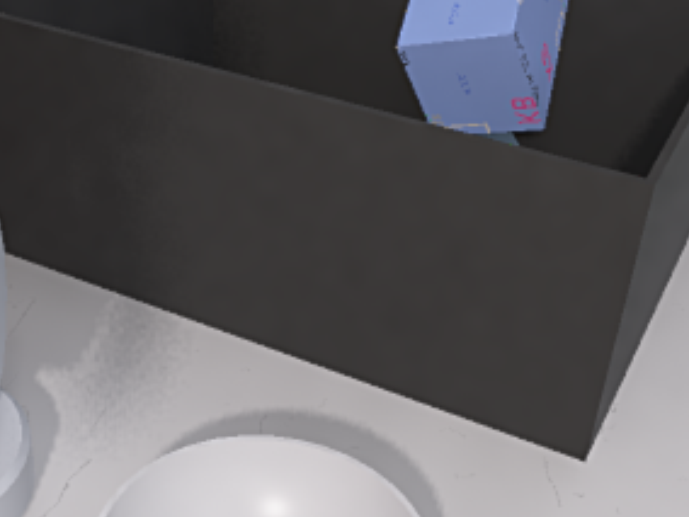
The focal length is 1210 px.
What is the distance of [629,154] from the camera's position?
0.887 meters

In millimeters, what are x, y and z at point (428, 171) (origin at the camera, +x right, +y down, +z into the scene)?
(41, -43, 606)

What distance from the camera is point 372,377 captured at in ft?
2.269

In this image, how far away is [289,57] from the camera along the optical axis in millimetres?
964

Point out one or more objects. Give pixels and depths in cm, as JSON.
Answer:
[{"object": "box", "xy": [488, 10], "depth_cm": 69.3}]

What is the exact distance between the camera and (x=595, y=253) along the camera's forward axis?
23.24 inches

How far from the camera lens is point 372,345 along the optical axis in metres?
0.680

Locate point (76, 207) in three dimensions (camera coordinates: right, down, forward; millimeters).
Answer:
(-163, -31, 726)

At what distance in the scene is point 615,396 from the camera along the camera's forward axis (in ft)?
2.296

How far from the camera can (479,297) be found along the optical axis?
63.2 cm

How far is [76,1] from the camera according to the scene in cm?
79.0
